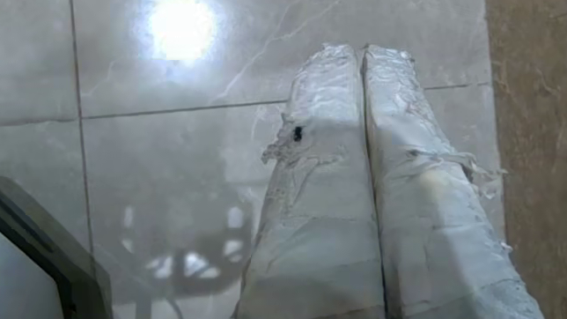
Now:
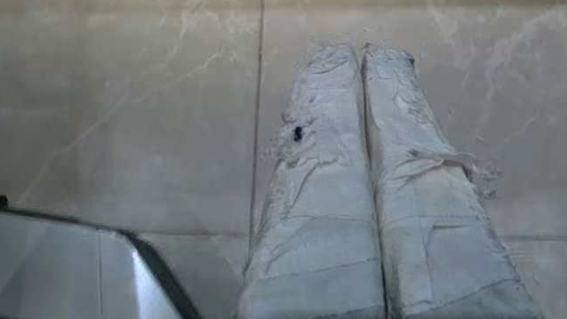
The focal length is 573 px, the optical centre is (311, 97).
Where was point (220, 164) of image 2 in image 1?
[33, 46]
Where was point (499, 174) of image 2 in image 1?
[329, 37]
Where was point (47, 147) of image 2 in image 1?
out of view
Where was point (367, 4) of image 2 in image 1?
out of view
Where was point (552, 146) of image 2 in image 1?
[379, 6]
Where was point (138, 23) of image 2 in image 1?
out of view
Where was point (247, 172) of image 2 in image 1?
[67, 52]
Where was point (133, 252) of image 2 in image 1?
out of view
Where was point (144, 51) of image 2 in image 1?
out of view
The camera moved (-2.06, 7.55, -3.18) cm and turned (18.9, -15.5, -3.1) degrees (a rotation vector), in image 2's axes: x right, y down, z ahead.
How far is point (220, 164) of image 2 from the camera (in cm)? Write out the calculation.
In image 1: (33, 46)
Lens distortion: small
Corrected for the turn = (33, 46) rotated by (-18.9, 15.5, 3.1) degrees = (201, 225)
Disparity in y = 225 - 164 = 61 px
Pixels from centre = 225 - 97 = 128 px
Depth = (focal length * move down - pixels from centre * move ahead) / disparity = (573 * 7.55 - 128 * (-3.18)) / 61 = (4326.15 - (-407.04)) / 61 = 4733.19 / 61 = 77.6 cm
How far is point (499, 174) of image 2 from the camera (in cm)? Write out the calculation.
In image 1: (329, 37)
Lens distortion: small
Corrected for the turn = (329, 37) rotated by (-18.9, 15.5, 3.1) degrees = (491, 237)
Disparity in y = 237 - 174 = 63 px
Pixels from centre = 237 - 97 = 140 px
Depth = (focal length * move down - pixels from centre * move ahead) / disparity = (573 * 7.55 - 140 * (-3.18)) / 63 = (4326.15 - (-445.2)) / 63 = 4771.35 / 63 = 75.7 cm
